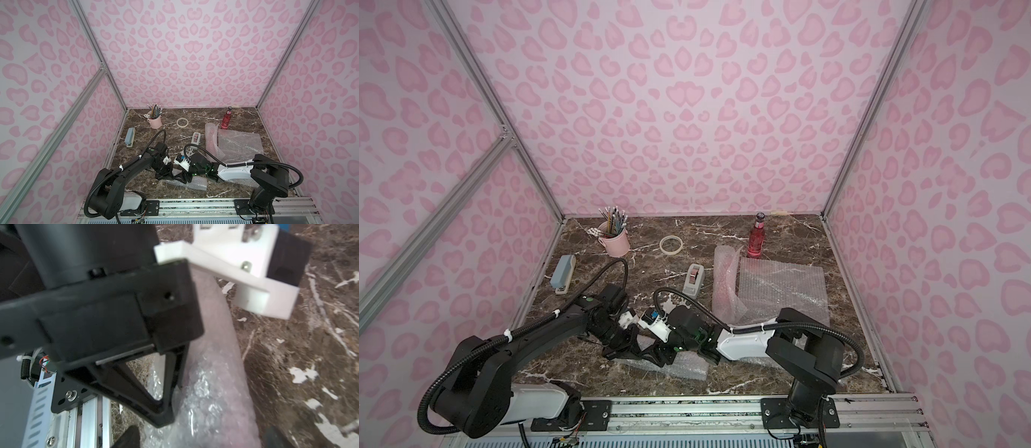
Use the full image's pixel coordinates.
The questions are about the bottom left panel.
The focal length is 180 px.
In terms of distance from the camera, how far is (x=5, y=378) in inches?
13.47

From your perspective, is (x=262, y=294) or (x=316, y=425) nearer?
(x=262, y=294)

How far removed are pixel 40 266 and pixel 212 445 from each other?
11.6 cm

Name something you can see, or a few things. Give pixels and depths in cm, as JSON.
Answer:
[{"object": "bubble wrap", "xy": [212, 415], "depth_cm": 11.2}]

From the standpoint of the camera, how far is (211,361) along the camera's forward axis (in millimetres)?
130

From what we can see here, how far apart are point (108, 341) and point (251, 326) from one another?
17.0 centimetres

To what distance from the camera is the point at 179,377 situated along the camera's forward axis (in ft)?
0.363

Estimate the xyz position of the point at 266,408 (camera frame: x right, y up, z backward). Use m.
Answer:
(0.078, -0.061, -0.153)

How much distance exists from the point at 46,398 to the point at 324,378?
339 millimetres

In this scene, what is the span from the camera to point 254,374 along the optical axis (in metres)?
0.170

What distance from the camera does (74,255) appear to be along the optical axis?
0.069 metres

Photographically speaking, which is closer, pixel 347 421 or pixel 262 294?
pixel 262 294

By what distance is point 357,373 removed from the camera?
0.439 feet

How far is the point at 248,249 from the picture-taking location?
0.098 meters

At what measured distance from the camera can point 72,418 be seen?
0.243 metres

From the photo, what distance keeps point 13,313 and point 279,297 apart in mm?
115

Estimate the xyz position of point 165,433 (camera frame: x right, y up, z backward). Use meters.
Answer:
(-0.009, -0.063, -0.128)

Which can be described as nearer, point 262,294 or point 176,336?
point 176,336
